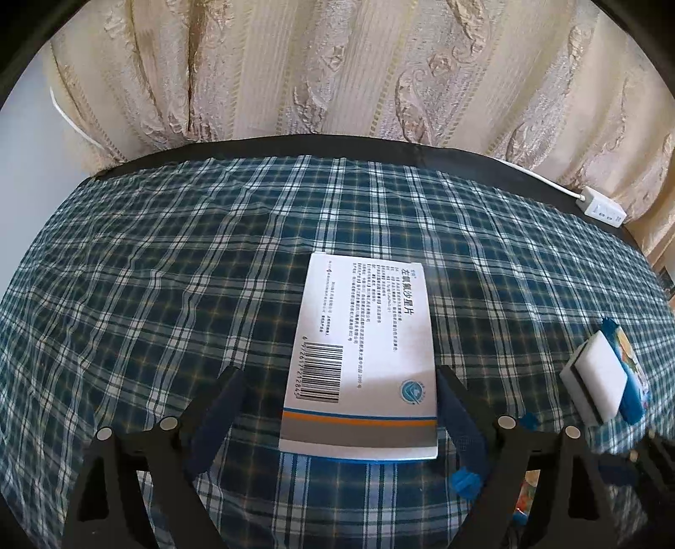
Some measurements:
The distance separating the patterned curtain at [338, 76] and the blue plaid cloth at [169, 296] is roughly 28 cm.
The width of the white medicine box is 6 cm.
